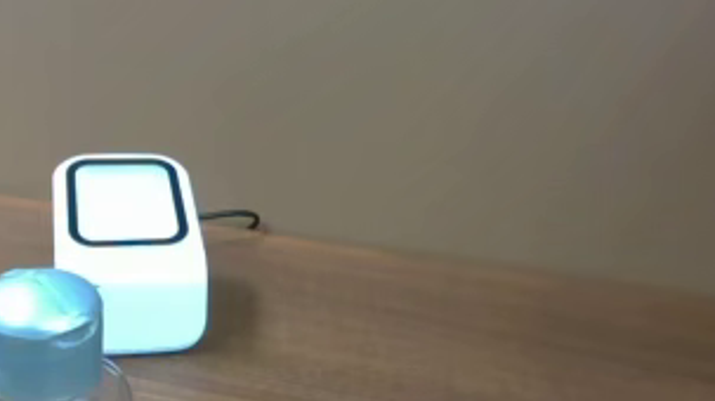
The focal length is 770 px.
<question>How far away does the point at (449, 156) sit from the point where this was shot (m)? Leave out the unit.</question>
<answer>0.612</answer>
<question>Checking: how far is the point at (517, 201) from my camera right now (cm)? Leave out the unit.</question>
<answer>62.1</answer>
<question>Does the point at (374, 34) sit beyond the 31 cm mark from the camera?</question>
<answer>yep</answer>
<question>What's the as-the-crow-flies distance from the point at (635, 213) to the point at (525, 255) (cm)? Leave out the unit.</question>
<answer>8.6</answer>
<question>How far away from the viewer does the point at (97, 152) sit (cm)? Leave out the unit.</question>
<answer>63.2</answer>
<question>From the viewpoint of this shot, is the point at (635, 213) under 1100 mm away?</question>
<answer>yep</answer>
